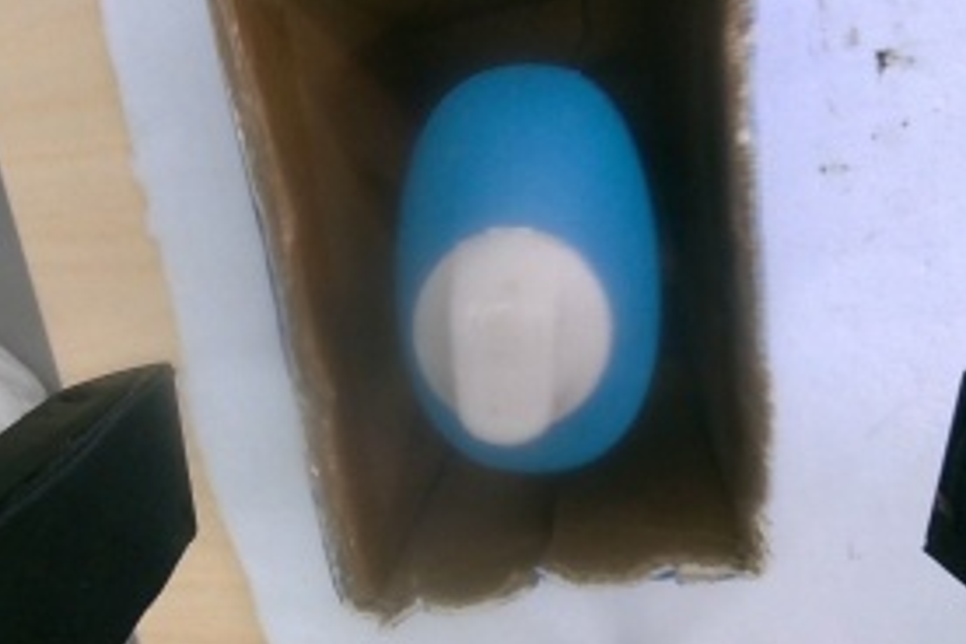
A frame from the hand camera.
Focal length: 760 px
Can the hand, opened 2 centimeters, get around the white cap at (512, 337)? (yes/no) no
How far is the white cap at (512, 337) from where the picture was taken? The white cap at (512, 337) sits about 11.5 centimeters away.
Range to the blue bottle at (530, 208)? 13.1 centimeters, roughly.
